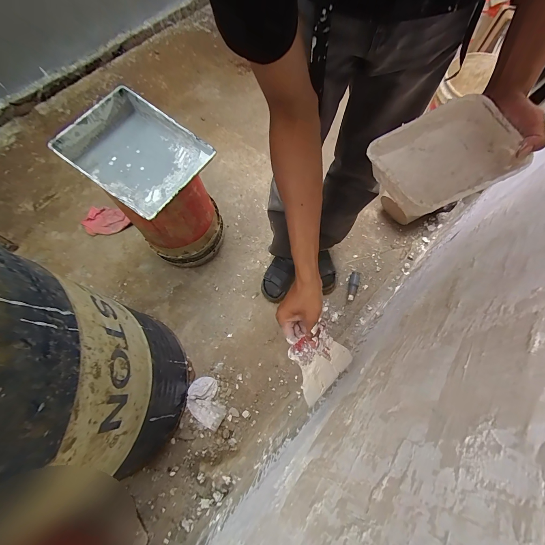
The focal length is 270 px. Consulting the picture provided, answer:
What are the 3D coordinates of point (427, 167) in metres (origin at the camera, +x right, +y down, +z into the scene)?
(0.210, -0.142, 0.371)

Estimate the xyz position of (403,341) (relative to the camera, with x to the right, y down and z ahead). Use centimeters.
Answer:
(22.3, 11.7, 46.5)

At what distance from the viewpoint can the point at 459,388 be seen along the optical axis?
24.5 centimetres

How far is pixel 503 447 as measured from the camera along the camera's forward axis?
0.538 feet

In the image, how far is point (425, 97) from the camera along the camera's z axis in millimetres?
577

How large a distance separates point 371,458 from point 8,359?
0.455m

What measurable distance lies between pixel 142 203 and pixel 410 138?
0.672m

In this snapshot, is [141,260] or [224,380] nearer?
[224,380]

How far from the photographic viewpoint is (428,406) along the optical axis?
0.873 feet

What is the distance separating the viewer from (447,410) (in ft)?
0.774

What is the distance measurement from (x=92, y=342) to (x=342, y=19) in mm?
690

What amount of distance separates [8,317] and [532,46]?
0.754 m

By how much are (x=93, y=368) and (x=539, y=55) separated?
80.8cm

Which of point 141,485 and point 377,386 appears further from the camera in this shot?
point 141,485

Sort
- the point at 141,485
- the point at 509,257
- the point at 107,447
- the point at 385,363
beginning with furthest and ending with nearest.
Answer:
the point at 141,485 > the point at 107,447 > the point at 385,363 > the point at 509,257

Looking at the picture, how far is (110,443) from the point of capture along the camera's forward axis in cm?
57.4

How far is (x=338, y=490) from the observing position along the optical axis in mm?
292

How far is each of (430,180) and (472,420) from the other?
0.291 m

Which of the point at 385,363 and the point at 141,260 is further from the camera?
the point at 141,260

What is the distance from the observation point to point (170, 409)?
2.874 feet

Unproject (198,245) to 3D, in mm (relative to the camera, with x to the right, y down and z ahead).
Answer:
(-291, -104, 1070)

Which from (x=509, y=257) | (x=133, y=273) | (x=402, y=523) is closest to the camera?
(x=402, y=523)

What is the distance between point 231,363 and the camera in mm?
1059
